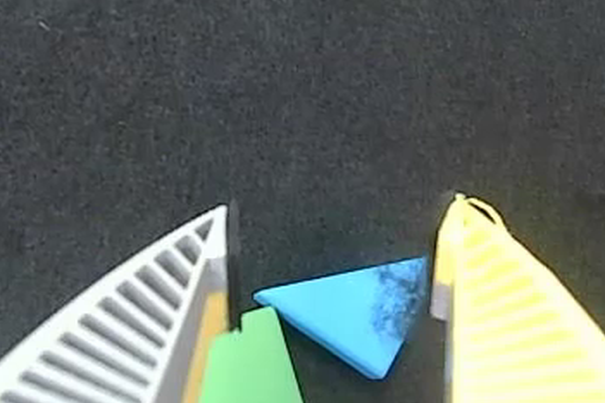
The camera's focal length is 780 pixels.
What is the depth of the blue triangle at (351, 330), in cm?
17.4
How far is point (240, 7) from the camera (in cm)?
20.8
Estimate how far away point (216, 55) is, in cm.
20.2
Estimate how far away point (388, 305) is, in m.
0.183
